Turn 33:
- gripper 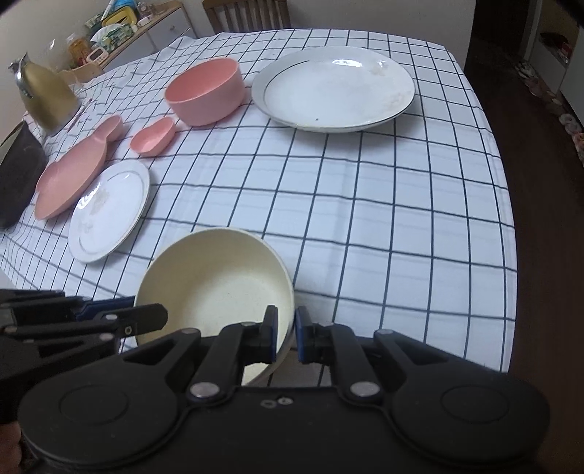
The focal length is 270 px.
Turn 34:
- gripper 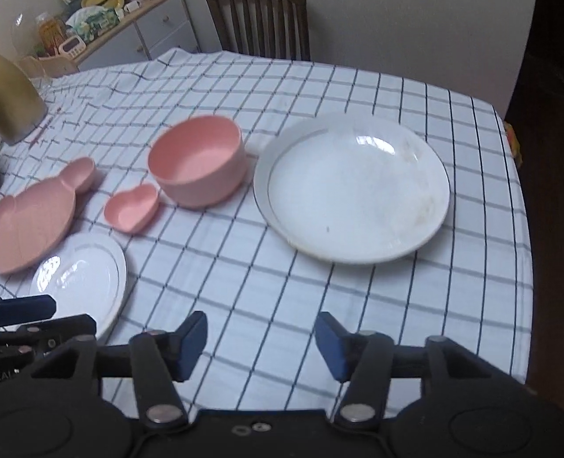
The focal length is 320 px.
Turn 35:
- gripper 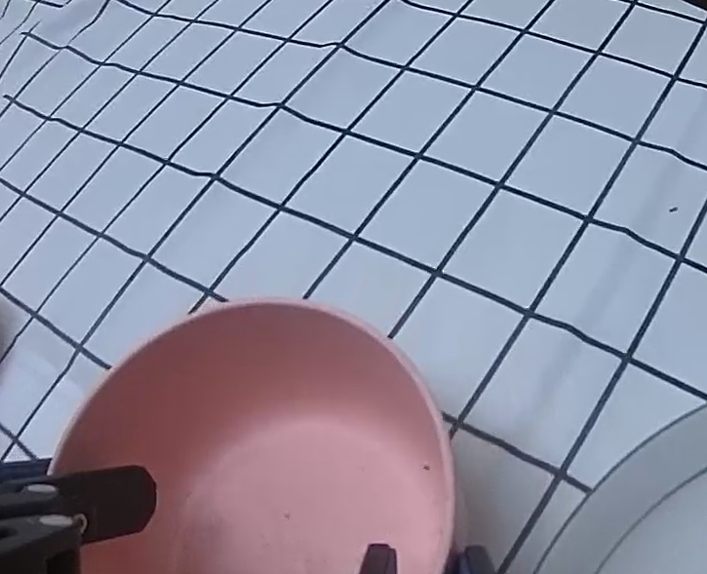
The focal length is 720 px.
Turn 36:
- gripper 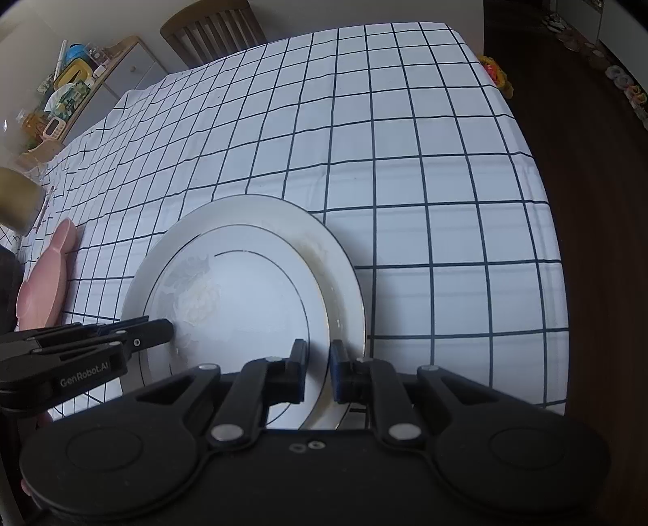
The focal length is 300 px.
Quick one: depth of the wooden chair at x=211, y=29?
approx. 792 millimetres
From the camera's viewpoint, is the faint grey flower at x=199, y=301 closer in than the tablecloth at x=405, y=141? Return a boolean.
true
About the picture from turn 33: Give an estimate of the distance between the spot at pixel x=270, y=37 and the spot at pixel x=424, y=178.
approx. 450 millimetres
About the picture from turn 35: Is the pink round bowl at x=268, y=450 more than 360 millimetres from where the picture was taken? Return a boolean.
false
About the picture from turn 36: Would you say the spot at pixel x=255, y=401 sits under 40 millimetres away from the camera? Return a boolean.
false
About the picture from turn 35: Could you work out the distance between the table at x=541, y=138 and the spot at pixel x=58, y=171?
approx. 245 millimetres
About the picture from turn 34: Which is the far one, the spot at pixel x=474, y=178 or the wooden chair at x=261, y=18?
the wooden chair at x=261, y=18
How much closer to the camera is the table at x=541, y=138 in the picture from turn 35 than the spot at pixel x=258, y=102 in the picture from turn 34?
178 millimetres
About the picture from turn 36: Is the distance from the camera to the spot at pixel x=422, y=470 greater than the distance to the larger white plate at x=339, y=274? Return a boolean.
false
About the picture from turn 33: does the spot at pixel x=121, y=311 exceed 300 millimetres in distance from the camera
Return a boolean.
false
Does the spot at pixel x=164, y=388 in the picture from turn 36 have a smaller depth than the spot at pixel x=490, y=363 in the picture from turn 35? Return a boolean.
true
